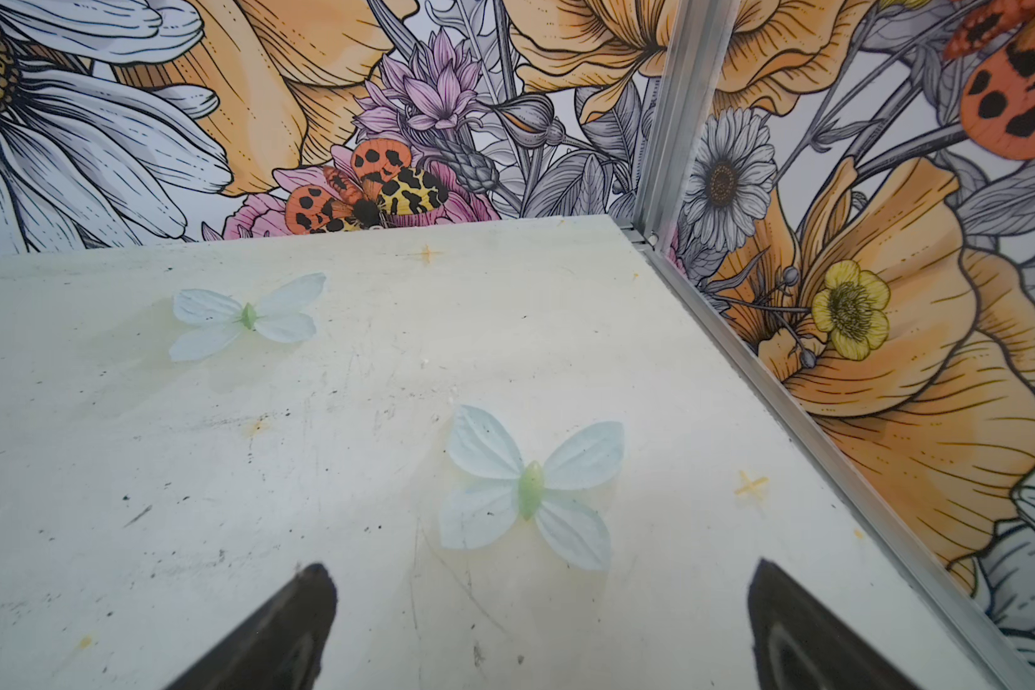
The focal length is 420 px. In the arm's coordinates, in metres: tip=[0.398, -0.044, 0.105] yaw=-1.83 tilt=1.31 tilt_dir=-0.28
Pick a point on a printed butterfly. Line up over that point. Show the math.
Printed butterfly: pixel (386, 185)
Going straight down, the gripper lands at: (522, 687)
Gap right in the picture ≈ -0.139 m
Gap up in the picture ≈ 0.355 m
Picture right, in the arm's axes = (cos(yaw), sin(yaw)) = (cos(-1.83), sin(-1.83)) = (-0.256, -0.967)
Picture up, in the arm's axes = (-sin(yaw), cos(yaw)) = (0.967, -0.256)
Move = gap right × picture right + gap up × picture up = -0.139 × (-0.256, -0.967) + 0.355 × (0.967, -0.256) = (0.379, 0.044) m
Goal = tip + move = (0.398, -0.044) + (0.379, 0.044) = (0.777, 0.000) m
Length of the move = √(0.379² + 0.044²) = 0.382 m
Lined up to begin with (within 0.02 m)? 0.382 ≥ 0.02, so no
